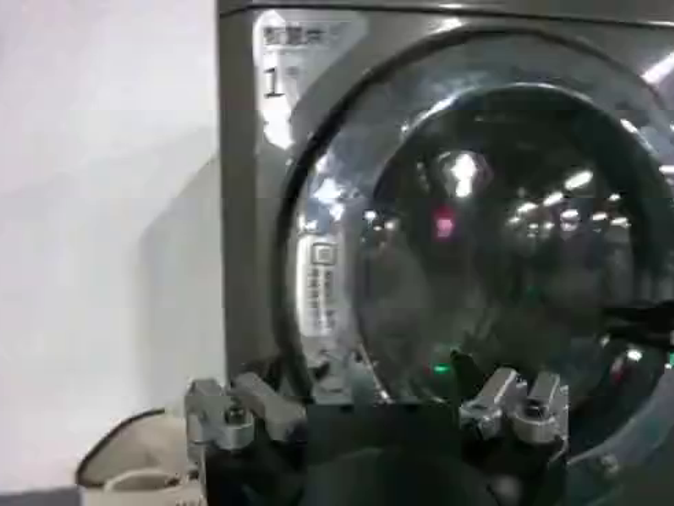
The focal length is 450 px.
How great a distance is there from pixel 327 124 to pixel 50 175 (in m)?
0.945

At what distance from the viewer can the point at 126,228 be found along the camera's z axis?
1137mm

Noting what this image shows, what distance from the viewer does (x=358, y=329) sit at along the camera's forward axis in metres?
0.480

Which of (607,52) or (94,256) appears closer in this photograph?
(607,52)

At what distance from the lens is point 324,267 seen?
0.475 metres

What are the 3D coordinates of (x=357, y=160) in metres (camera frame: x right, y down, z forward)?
(0.022, -0.097, 0.478)

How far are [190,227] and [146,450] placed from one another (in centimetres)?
51.7

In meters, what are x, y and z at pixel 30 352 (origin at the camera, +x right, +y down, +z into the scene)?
(-0.732, 0.238, 1.100)

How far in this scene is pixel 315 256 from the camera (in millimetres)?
476

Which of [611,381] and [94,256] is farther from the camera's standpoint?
[94,256]

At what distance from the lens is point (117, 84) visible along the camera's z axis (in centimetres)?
115.4

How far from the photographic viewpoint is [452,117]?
0.502 metres

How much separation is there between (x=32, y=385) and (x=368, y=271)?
3.308ft

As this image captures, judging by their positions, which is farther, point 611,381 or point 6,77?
point 6,77

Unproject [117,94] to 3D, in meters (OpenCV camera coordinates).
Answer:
(-0.549, -0.397, 1.152)

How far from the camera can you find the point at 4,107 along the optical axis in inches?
44.37

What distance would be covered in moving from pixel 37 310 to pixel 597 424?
1.186 m

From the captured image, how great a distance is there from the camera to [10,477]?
3.532 ft

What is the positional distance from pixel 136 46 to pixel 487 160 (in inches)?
40.23

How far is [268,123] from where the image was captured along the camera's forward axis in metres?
0.485

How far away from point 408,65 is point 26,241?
1.049m
